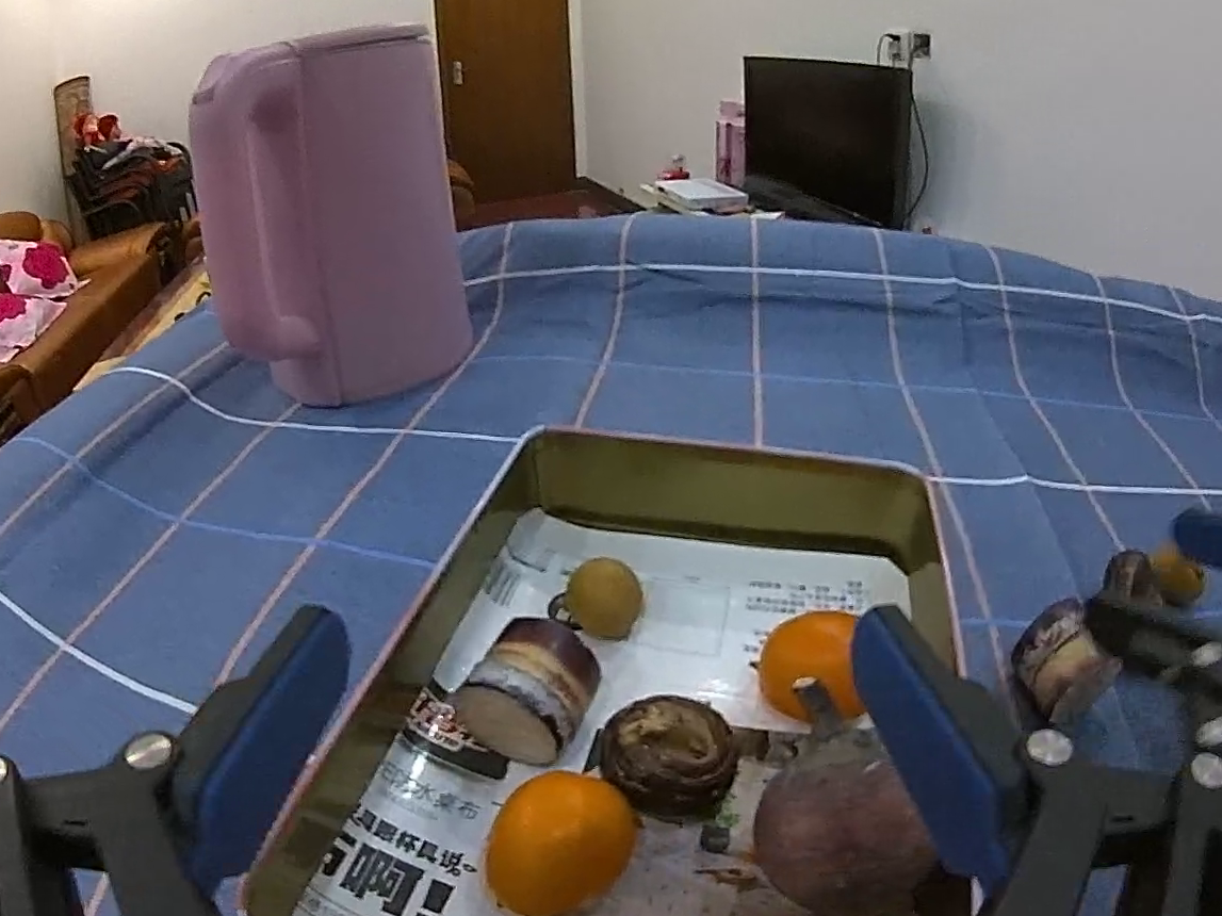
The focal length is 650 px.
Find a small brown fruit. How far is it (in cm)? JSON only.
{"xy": [603, 596], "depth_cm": 20.8}
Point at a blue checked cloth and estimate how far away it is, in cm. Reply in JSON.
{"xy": [720, 342], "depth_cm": 40.0}
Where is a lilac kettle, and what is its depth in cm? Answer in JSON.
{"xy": [333, 216], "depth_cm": 31.5}
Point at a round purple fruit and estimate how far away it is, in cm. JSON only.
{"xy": [843, 832], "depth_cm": 11.1}
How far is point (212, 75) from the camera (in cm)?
22.8
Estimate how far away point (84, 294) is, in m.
2.06
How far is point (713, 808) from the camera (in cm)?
15.8
